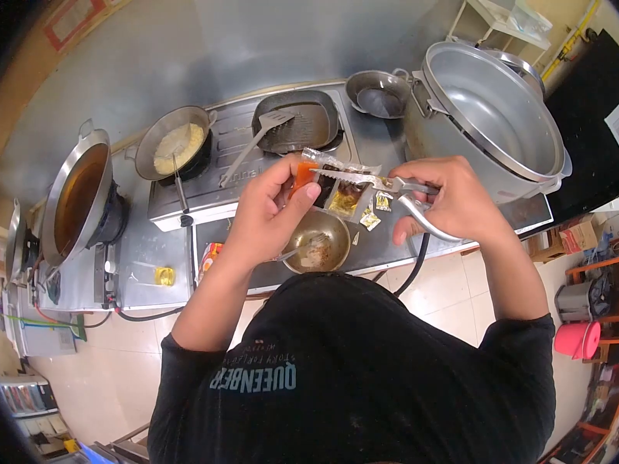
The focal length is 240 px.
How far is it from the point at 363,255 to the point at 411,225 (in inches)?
18.58

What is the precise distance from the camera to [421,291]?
5.007 feet

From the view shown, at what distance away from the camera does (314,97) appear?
2.153 feet

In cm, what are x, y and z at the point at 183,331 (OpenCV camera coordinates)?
(-18.7, 14.3, 29.1)

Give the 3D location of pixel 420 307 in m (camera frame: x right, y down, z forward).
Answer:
(0.820, 0.565, 1.573)

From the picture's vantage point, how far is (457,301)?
1428 mm

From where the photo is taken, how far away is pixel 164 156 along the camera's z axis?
0.636 m

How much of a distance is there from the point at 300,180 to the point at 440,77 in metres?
0.588

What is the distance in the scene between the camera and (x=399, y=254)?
683 millimetres

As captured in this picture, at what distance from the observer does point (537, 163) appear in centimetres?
44.2

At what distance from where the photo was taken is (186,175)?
2.218 feet

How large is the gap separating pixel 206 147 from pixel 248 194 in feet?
1.918

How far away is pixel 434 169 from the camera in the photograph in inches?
8.30

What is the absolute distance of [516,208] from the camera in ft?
2.222

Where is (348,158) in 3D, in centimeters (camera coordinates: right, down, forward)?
(11.1, -21.3, 66.4)
